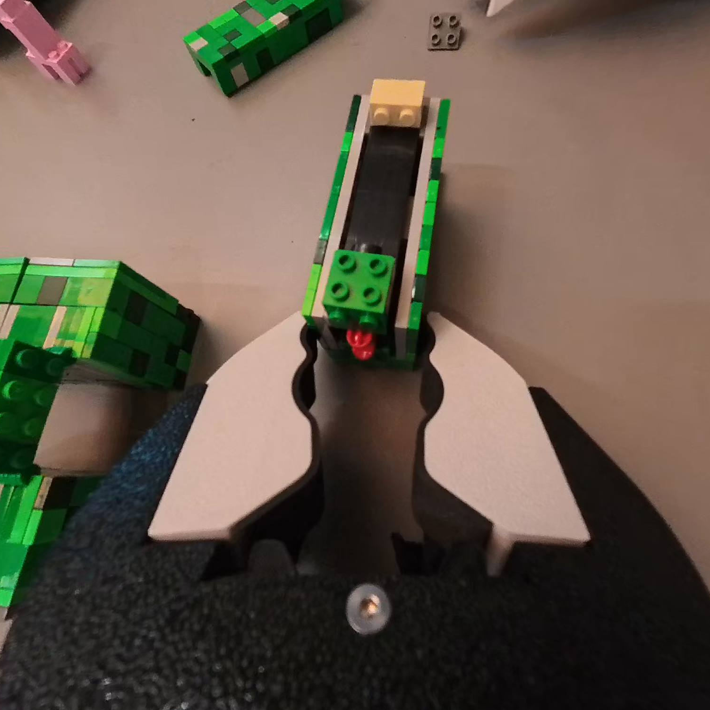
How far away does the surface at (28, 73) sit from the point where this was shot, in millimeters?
232mm or so.

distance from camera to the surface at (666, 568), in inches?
It's about 2.3in away.

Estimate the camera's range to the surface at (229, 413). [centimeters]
The depth is 8.6cm.

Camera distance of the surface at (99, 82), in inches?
Somewhere near 8.7in.

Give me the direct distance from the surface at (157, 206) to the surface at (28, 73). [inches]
It comes to 5.8in.

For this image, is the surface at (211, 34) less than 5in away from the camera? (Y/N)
N

